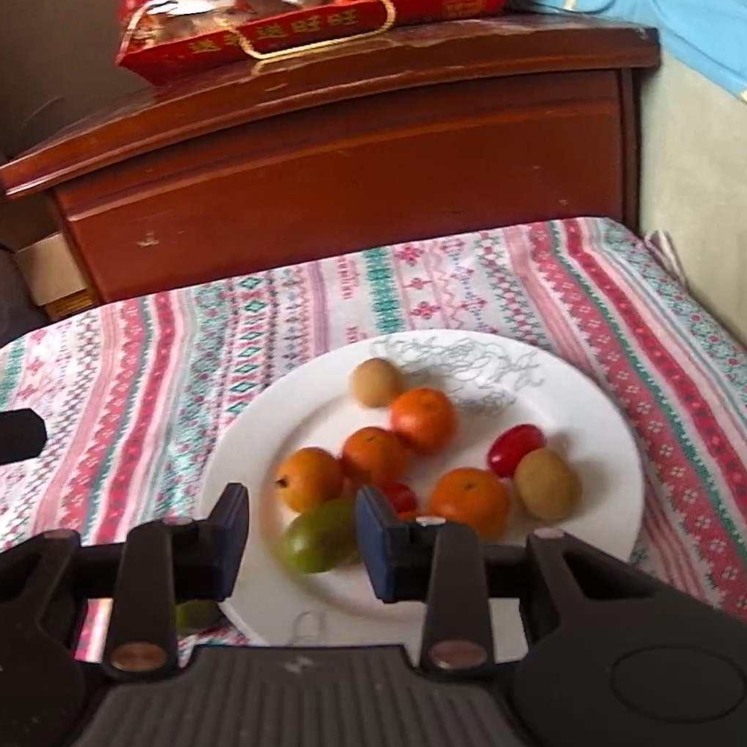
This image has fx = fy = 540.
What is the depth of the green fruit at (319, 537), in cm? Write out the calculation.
Real size ≈ 2.7 cm
Edge pixels: (312, 508), (327, 571)
Size in pixels = √((327 - 312)² + (571 - 508)²) = 65 px
Distance = focal length · real size / size in pixels = 540 · 2.7 / 65 = 22.4 cm
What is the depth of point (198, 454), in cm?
29.7
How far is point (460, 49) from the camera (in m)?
0.291
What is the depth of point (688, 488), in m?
0.196
